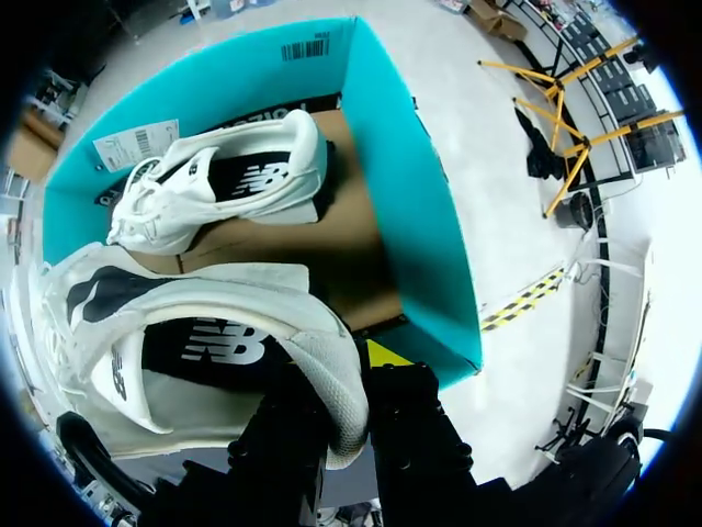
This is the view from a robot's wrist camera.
Question: Distance of the surface at (346, 190) relative to the surface at (516, 416)? Answer in centimeters.
Answer: 218.8cm

Question: Which object lies further away from the lens, the surface at (346, 190) or the surface at (261, 160)?
Answer: The surface at (346, 190)

Question: What's the length of the vector from the surface at (539, 301) to the surface at (474, 139)? Answer in centimeters.
Answer: 116.7cm

Question: Judging from the image, how far is the surface at (261, 160) from the surface at (541, 171)? Answer in centimeters.
Answer: 183.6cm

Question: I want to know how far the surface at (247, 122) is from the camera. Answer in centimeters.
Answer: 22.0cm

